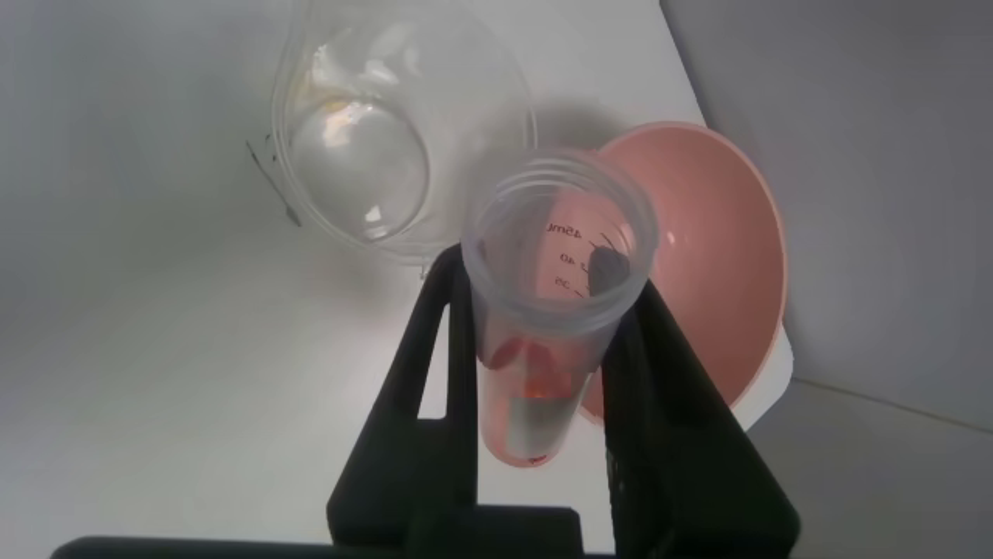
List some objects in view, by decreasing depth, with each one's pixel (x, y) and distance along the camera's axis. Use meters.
- pink bowl: [719, 264]; 0.284 m
- clear glass beaker: [385, 112]; 0.246 m

